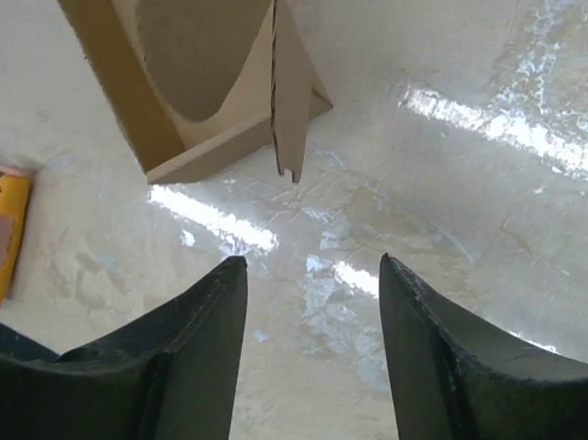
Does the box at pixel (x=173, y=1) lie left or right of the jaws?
It's left for the box at pixel (x=173, y=1).
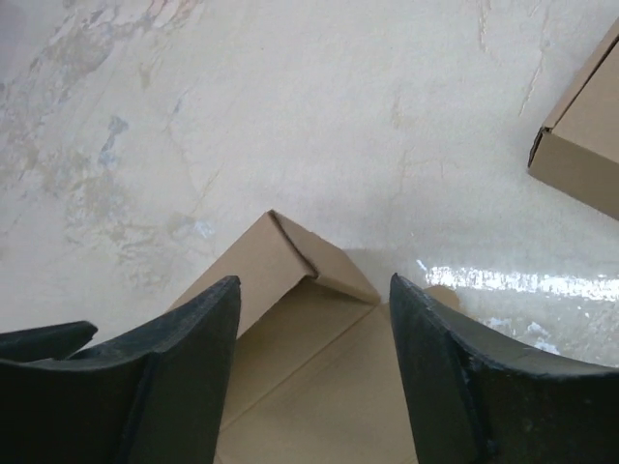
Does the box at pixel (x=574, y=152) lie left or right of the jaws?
It's right for the box at pixel (x=574, y=152).
